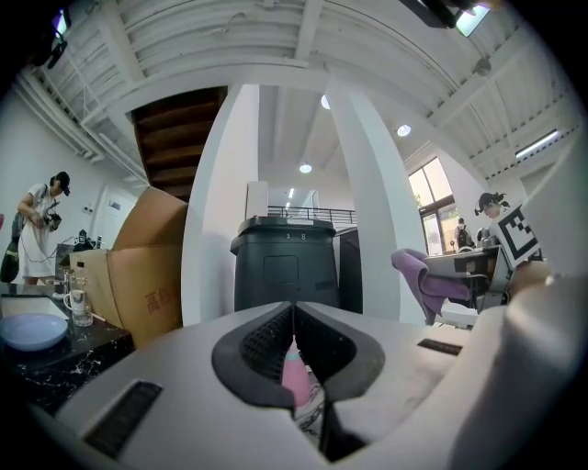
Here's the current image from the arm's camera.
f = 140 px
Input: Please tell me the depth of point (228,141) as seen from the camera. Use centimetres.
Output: 77.8 centimetres
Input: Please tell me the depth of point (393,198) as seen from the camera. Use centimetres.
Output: 48.6 centimetres
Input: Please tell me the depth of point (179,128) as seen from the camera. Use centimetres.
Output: 112.0 centimetres
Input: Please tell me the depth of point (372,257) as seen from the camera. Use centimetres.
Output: 57.8 centimetres
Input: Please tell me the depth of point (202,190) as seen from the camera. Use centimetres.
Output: 58.5 centimetres
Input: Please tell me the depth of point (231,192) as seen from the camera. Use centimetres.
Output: 96.7 centimetres
